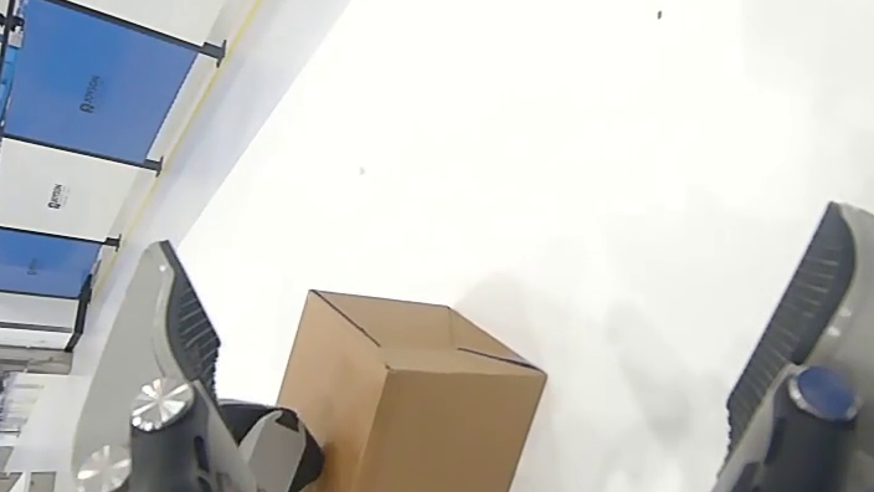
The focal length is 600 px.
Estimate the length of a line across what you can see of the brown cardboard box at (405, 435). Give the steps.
Physical span: about 10.9 cm
Endpoints: (280, 398), (515, 469)
Span in pixels = sqrt((515 - 280)^2 + (469 - 398)^2) = 245 px
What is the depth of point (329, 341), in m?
0.252
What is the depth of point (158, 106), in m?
4.348
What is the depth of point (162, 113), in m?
4.420
